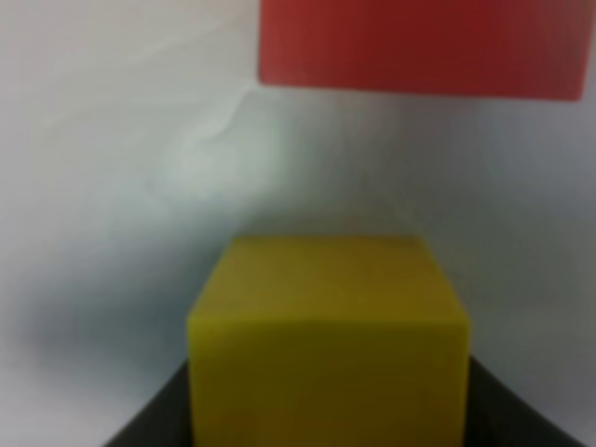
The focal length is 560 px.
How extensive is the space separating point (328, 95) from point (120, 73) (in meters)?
0.041

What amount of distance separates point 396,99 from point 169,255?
56 millimetres

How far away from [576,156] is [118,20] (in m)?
0.092

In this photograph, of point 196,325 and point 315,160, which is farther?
point 315,160

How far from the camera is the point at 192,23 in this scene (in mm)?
108

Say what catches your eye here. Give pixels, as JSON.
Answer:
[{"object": "red cube", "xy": [418, 47]}]

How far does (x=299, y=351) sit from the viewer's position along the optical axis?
0.291 ft

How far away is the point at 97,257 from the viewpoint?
0.120 m

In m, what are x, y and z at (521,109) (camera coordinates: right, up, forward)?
(0.043, 0.023, 0.108)

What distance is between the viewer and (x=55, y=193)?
0.118m

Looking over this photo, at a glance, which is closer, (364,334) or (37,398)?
(364,334)

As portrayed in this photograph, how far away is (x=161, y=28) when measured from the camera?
0.109m

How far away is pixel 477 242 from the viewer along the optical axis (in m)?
0.115

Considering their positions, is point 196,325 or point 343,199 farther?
point 343,199

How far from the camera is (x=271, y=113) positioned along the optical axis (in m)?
0.111

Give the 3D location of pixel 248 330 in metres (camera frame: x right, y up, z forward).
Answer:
(-0.008, -0.016, 0.088)

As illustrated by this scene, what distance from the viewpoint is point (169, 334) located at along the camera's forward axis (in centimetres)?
12.4

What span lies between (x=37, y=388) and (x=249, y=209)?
0.064m
